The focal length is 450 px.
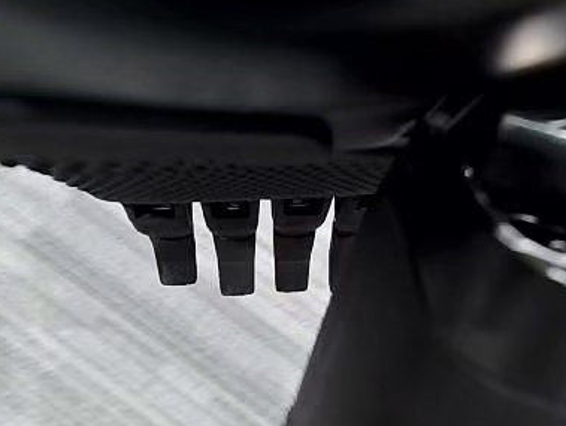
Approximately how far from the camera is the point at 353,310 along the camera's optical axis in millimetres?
72

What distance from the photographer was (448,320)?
0.06 meters

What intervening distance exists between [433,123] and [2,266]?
0.69 metres

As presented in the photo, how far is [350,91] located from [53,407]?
649 mm

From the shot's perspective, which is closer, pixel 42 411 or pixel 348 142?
pixel 348 142

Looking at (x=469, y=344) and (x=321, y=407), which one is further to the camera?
(x=321, y=407)

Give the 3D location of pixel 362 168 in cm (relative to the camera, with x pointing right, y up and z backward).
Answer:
(1.3, 0.7, -7.5)

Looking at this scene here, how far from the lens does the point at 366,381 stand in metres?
0.07

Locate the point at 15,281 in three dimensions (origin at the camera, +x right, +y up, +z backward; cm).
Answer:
(-37.0, -9.5, -60.9)

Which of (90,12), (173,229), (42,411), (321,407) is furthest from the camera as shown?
(42,411)

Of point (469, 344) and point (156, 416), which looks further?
point (156, 416)

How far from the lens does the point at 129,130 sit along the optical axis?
0.06 meters

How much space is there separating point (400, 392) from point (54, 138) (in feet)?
0.20

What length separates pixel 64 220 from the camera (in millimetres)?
638

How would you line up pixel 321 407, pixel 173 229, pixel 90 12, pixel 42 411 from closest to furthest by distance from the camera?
pixel 90 12, pixel 321 407, pixel 173 229, pixel 42 411

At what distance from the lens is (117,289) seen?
2.027 feet

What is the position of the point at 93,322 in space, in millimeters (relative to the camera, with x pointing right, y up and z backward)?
(-260, -149, -602)

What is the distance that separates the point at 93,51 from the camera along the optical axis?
0.167ft

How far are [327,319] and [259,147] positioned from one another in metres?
0.04

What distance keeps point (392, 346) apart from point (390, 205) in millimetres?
20

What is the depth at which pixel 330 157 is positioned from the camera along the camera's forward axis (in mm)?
69

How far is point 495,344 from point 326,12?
0.04m

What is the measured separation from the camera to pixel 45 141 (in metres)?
0.06
